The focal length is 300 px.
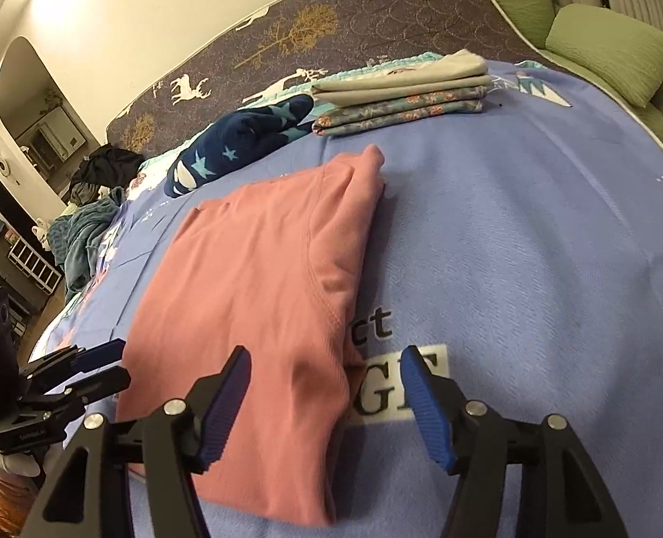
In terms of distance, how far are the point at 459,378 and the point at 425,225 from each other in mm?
106

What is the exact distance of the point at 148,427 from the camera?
61 mm

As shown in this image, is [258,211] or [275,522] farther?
[258,211]

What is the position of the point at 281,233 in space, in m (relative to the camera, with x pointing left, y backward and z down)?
(0.039, -0.226, -0.028)

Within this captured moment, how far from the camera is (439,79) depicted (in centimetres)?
27.9

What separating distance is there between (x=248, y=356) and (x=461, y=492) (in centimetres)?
9.6

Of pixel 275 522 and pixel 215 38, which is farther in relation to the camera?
pixel 215 38

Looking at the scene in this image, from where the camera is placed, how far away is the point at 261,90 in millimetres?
911

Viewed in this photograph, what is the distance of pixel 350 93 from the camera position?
0.309m

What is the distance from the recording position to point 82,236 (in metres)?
0.788

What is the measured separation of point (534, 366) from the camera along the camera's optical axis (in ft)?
0.352

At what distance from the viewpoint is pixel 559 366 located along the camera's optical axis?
0.101m

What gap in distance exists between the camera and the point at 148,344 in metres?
0.193

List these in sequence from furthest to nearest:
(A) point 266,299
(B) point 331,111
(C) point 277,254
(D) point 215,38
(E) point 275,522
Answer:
(D) point 215,38, (B) point 331,111, (C) point 277,254, (A) point 266,299, (E) point 275,522

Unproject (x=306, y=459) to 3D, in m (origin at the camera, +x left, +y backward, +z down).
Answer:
(0.011, -0.108, 0.082)

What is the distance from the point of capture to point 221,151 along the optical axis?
40.5 cm

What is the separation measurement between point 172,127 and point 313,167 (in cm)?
118.6

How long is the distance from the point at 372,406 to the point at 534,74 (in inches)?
21.47

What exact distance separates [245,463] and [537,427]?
136 mm

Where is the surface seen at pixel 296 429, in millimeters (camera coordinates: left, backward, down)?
(16, -119, 73)

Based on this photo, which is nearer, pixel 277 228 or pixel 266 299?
pixel 266 299

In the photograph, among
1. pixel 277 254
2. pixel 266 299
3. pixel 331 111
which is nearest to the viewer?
pixel 266 299

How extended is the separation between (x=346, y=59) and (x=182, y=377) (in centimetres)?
101.0
